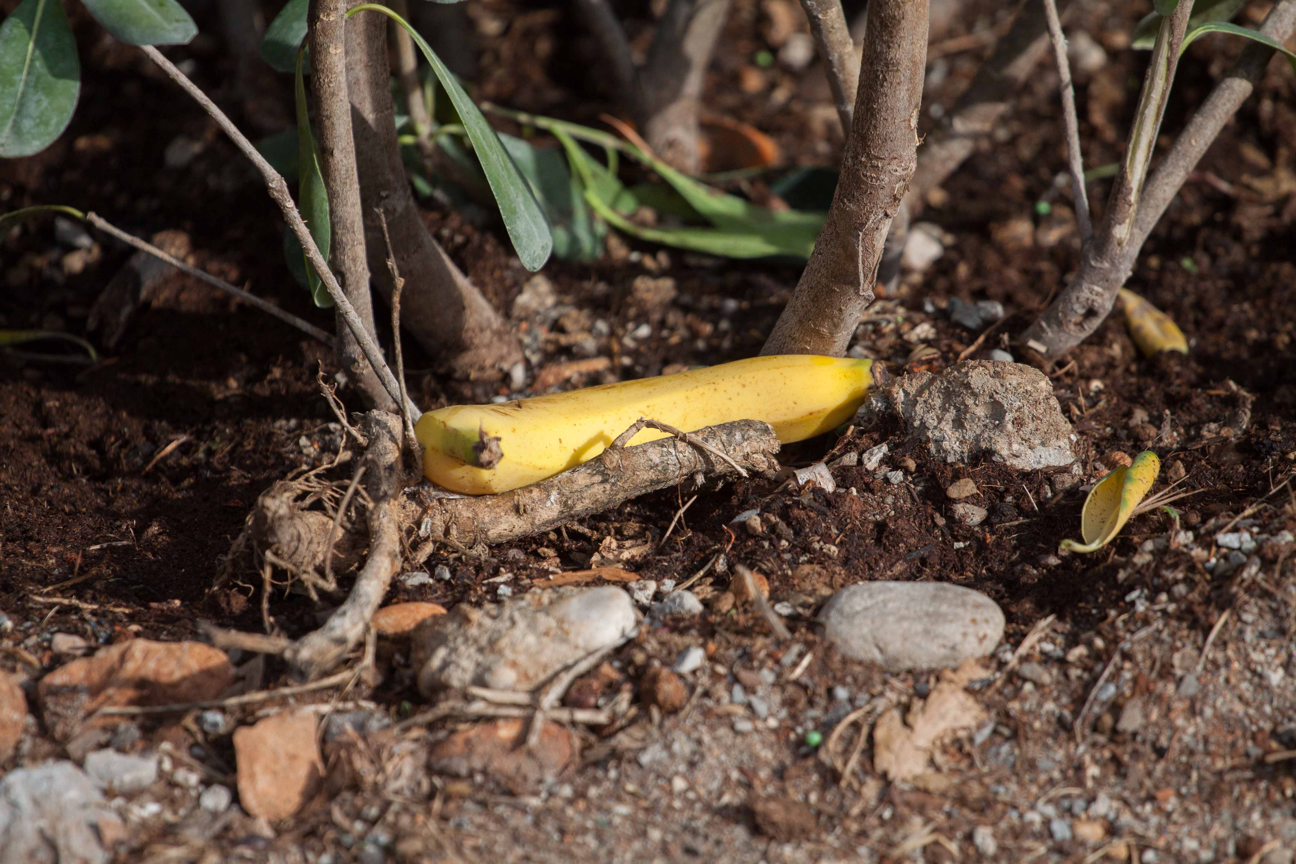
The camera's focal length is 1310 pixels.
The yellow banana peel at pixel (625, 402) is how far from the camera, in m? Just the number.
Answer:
0.509
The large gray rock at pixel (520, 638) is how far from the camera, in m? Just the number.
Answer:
0.424
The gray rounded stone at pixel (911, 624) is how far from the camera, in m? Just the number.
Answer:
0.432
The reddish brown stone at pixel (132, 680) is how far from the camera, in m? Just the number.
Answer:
0.421
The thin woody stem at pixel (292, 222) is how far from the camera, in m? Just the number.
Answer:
0.447
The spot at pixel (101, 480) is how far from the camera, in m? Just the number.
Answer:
0.545
